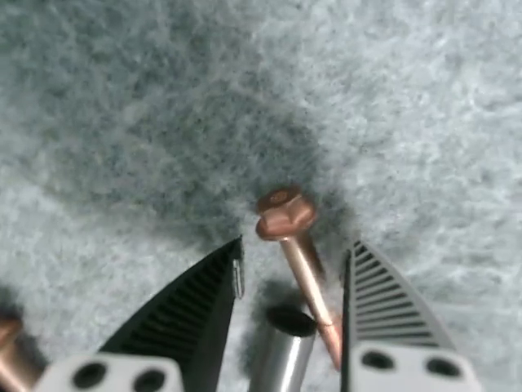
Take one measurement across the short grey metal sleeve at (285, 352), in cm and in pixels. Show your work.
True size ≈ 1.6 cm
Endpoints: (261, 347), (309, 358)
Size in pixels = √((309 - 261)² + (358 - 347)²) = 49 px
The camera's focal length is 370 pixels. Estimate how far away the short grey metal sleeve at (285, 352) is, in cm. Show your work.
Distance from the camera = focal length × true size / size in pixels = 370 × 1.6 / 49 = 12.1 cm
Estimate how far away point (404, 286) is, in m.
0.10
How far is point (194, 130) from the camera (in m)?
0.11
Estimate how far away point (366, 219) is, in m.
0.13
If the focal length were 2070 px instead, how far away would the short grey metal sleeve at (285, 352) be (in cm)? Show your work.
Distance from the camera = focal length × true size / size in pixels = 2070 × 1.6 / 49 = 67.6 cm
